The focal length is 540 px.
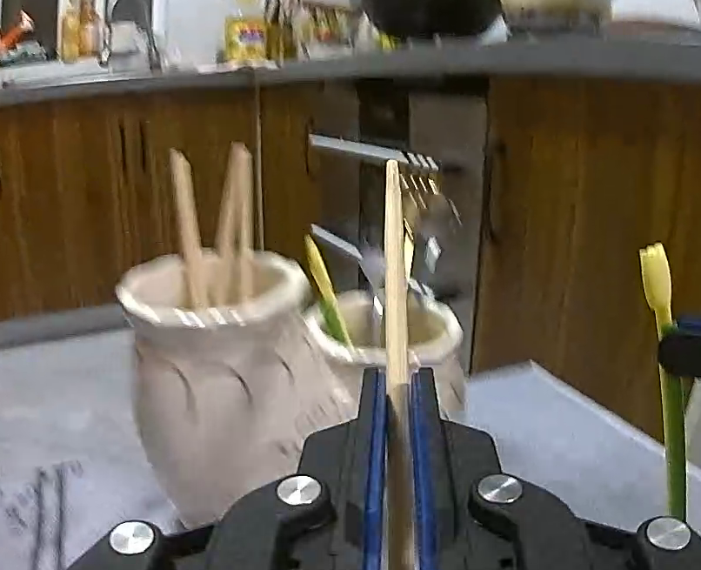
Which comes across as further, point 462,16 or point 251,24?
point 251,24

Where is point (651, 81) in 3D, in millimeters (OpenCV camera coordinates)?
(320, -216, 477)

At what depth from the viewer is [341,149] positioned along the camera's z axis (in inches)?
41.68

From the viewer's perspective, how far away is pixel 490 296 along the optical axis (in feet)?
2.606

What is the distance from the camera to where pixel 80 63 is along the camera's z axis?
1.760 meters

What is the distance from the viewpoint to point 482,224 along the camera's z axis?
0.781m

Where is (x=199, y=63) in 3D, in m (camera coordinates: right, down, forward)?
(-0.616, -0.870, 1.954)

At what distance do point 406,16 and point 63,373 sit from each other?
4.351 feet

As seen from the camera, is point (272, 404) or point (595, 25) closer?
point (272, 404)

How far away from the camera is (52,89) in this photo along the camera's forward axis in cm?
130.1

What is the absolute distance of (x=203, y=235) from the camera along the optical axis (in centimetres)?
167.3

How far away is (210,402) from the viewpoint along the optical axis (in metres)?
0.206

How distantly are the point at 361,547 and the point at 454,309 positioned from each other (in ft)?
2.720

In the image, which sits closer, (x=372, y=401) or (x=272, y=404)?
(x=372, y=401)

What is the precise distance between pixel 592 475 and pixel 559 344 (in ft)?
1.355

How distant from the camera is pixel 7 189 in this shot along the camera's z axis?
4.356ft

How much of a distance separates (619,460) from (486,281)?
0.515 metres

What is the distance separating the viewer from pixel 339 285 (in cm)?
129.5

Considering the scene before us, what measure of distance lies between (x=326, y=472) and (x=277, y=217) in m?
1.557

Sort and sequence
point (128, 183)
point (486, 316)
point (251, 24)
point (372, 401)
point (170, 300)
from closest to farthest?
point (372, 401) < point (170, 300) < point (486, 316) < point (128, 183) < point (251, 24)

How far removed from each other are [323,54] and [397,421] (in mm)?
1869

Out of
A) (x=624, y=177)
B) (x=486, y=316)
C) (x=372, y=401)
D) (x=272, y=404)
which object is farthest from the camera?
(x=486, y=316)

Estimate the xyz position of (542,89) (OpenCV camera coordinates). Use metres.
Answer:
(0.245, -0.251, 0.625)
